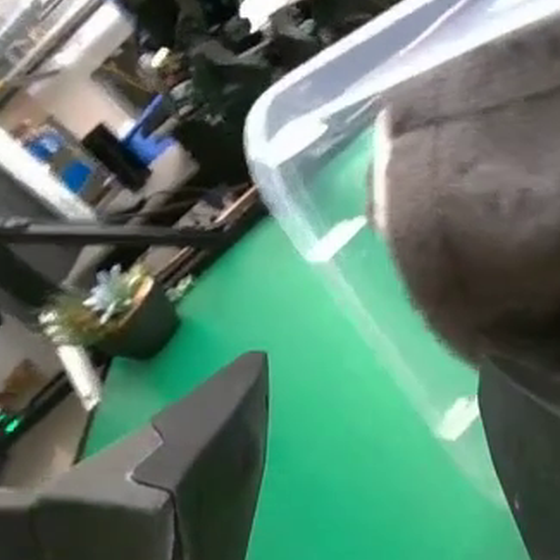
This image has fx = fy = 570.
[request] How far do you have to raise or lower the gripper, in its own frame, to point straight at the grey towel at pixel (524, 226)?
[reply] You'd move 2.5 cm up.
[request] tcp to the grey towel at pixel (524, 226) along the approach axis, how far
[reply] Roughly 1.8 cm ahead of the tips.
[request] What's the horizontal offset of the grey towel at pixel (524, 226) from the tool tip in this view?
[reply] Maybe 3.1 cm to the right.
